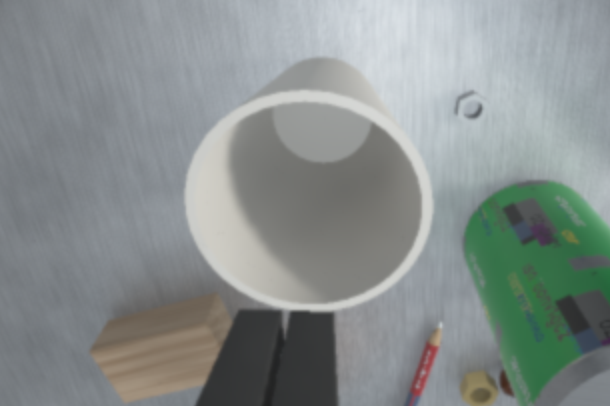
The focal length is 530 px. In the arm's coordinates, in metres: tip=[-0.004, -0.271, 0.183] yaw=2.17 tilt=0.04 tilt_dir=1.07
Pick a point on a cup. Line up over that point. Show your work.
Cup: at (311, 193)
Going straight down, the gripper lands at: (326, 85)
Gap right in the picture ≈ -0.005 m
Gap up in the picture ≈ -0.040 m
Picture right, in the arm's axes = (cos(yaw), sin(yaw)) = (cos(2.17), sin(2.17)) = (-0.564, 0.826)
Picture up, in the arm's axes = (-sin(yaw), cos(yaw)) = (-0.826, -0.564)
Move = gap right × picture right + gap up × picture up = -0.005 × (-0.564, 0.826) + (-0.040) × (-0.826, -0.564) = (0.036, 0.018) m
Goal = tip + move = (-0.004, -0.271) + (0.036, 0.018) = (0.032, -0.253) m
Distance to move = √(0.036² + 0.018²) = 0.040 m
Already lined up (within 0.02 m)? 0.040 ≥ 0.02, so no
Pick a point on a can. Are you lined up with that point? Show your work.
Can: at (595, 343)
Going straight down, the gripper lands at: (326, 85)
Gap right in the picture ≈ 0.085 m
Gap up in the picture ≈ -0.049 m
Picture right, in the arm's axes = (cos(yaw), sin(yaw)) = (cos(2.17), sin(2.17)) = (-0.564, 0.826)
Picture up, in the arm's axes = (-sin(yaw), cos(yaw)) = (-0.826, -0.564)
Move = gap right × picture right + gap up × picture up = 0.085 × (-0.564, 0.826) + (-0.049) × (-0.826, -0.564) = (-0.007, 0.098) m
Goal = tip + move = (-0.004, -0.271) + (-0.007, 0.098) = (-0.011, -0.173) m
Distance to move = √((-0.007)² + 0.098²) = 0.098 m
Lined up (within 0.02 m)? 0.098 ≥ 0.02, so no
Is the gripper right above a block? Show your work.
Block: at (163, 347)
Going straight down, the gripper lands at: (326, 85)
Gap right in the picture ≈ -0.085 m
Gap up in the picture ≈ -0.131 m
Picture right, in the arm's axes = (cos(yaw), sin(yaw)) = (cos(2.17), sin(2.17)) = (-0.564, 0.826)
Picture up, in the arm's axes = (-sin(yaw), cos(yaw)) = (-0.826, -0.564)
Move = gap right × picture right + gap up × picture up = -0.085 × (-0.564, 0.826) + (-0.131) × (-0.826, -0.564) = (0.156, 0.004) m
Goal = tip + move = (-0.004, -0.271) + (0.156, 0.004) = (0.152, -0.267) m
Distance to move = √(0.156² + 0.004²) = 0.156 m
Lined up (within 0.02 m)? 0.156 ≥ 0.02, so no
